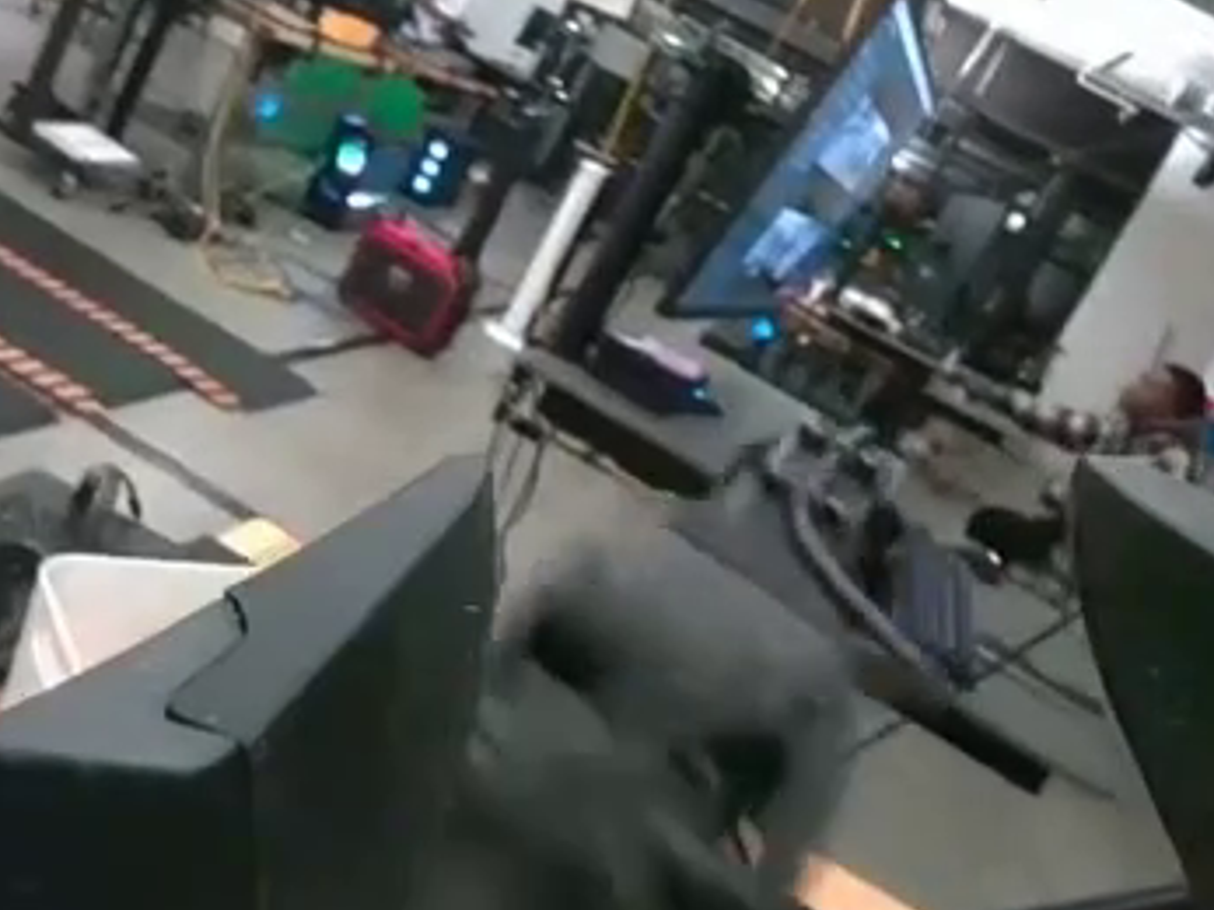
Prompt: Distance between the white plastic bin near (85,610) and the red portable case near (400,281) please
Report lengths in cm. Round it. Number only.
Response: 390

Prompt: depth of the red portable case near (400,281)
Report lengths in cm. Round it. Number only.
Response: 445

